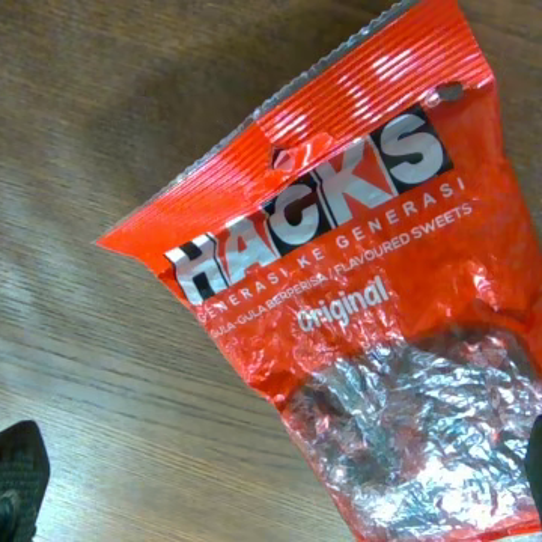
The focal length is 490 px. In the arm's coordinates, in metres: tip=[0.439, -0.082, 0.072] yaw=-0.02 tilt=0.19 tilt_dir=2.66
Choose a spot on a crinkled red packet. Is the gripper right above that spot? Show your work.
Crinkled red packet: pixel (337, 240)
Where the gripper would land: (316, 326)
Gap right in the picture ≈ 0.005 m
Gap up in the picture ≈ 0.026 m
Picture right, in the arm's axes = (cos(yaw), sin(yaw)) = (cos(-0.02), sin(-0.02)) = (1.000, -0.020)
Picture up, in the arm's axes = (-sin(yaw), cos(yaw)) = (0.020, 1.000)
Move = gap right × picture right + gap up × picture up = 0.005 × (1.000, -0.020) + 0.026 × (0.020, 1.000) = (0.006, 0.026) m
Target = tip + move = (0.439, -0.082) + (0.006, 0.026) = (0.445, -0.056) m
Distance to move = √(0.006² + 0.026²) = 0.027 m
Lined up (within 0.02 m)? 0.027 ≥ 0.02, so no
